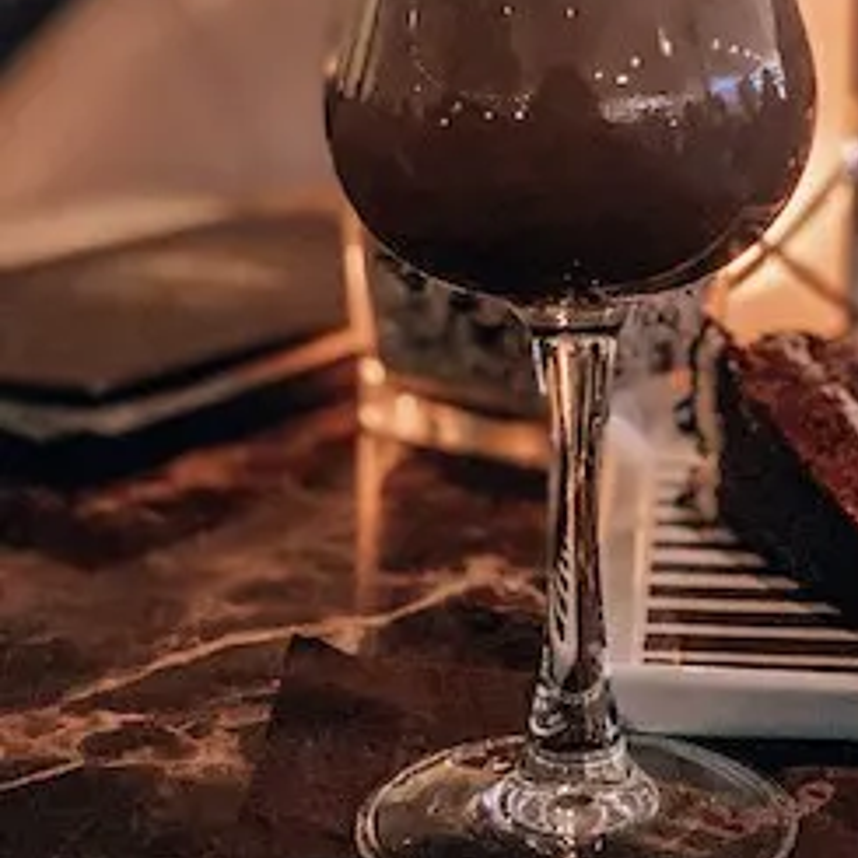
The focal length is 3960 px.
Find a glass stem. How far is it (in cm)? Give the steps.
Position in the image: (576, 569)
Opposite edges: (576, 330), (576, 782)
Span in the image = 782 - 330 = 452 px
Actual span ≈ 7.1 cm
Distance = focal length * actual span / span in the image = 3960 * 7.1 / 452 = 62.2 cm
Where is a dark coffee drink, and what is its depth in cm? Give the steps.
Position in the image: (572, 82)
Opposite edges: (334, 145), (800, 26)
Span in the image = sqrt((800 - 334)^2 + (145 - 26)^2) = 481 px
Actual span ≈ 7.4 cm
Distance = focal length * actual span / span in the image = 3960 * 7.4 / 481 = 60.9 cm
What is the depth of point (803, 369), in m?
0.73
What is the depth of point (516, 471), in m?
0.79
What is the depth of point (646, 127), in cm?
60.6
